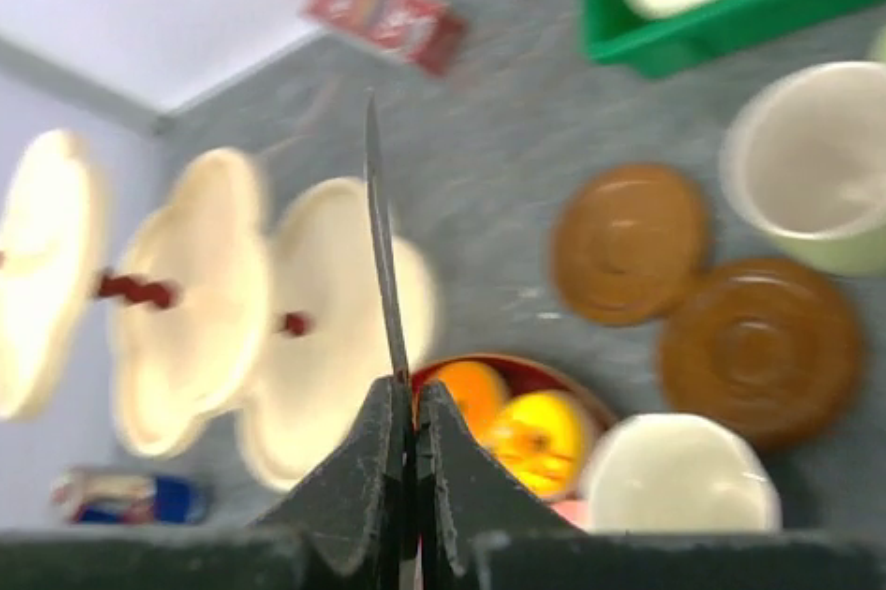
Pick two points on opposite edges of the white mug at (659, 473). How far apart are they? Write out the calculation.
True size: about 8.0 cm
Endpoints: (585, 473), (765, 473)
Size in the image = 765 - 585 = 180 px
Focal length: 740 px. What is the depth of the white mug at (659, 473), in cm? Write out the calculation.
Depth = focal length * true size / size in the image = 740 * 8.0 / 180 = 32.9 cm
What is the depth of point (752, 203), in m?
0.340
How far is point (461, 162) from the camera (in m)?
0.609
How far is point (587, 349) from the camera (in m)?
0.488
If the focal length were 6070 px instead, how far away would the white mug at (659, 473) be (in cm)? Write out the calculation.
Depth = focal length * true size / size in the image = 6070 * 8.0 / 180 = 269.8 cm
